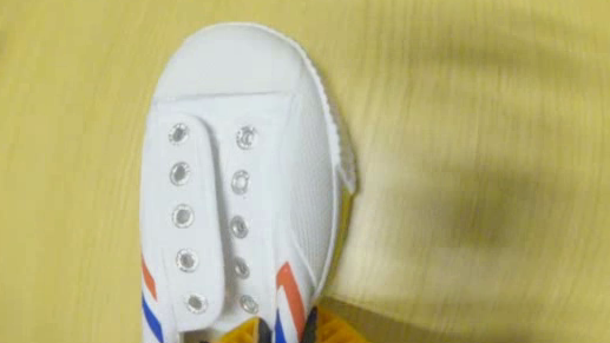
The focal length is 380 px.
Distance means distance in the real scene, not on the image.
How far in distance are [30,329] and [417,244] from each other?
27.5cm

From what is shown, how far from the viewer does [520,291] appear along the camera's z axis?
15.4cm

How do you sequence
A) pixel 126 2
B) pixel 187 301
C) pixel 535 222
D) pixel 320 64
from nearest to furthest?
pixel 187 301, pixel 535 222, pixel 320 64, pixel 126 2

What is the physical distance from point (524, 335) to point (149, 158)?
7.97 inches

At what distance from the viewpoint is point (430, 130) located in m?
0.177

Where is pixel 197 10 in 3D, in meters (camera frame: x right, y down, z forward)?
(-0.069, -0.121, 0.220)

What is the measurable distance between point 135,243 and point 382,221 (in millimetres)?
137

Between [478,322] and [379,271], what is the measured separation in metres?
0.059

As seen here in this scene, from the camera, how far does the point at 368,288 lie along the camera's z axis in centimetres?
16.9

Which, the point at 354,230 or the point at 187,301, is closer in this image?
the point at 187,301

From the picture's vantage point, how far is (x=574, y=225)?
0.154 m

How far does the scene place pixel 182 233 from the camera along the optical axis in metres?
0.140

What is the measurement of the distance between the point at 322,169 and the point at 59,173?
0.617ft

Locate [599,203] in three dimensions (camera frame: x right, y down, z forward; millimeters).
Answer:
(154, 19, 152)

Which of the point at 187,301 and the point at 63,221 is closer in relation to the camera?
the point at 187,301

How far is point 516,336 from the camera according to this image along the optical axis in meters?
0.150

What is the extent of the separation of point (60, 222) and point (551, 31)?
1.092 ft

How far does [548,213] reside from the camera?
0.158 metres

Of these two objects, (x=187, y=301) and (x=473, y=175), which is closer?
(x=187, y=301)

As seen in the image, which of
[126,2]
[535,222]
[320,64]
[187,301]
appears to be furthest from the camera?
[126,2]

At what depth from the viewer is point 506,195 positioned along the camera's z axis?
0.164 metres

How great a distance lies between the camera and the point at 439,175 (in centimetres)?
17.2

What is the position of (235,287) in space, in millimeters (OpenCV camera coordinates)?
(-26, 51, 139)
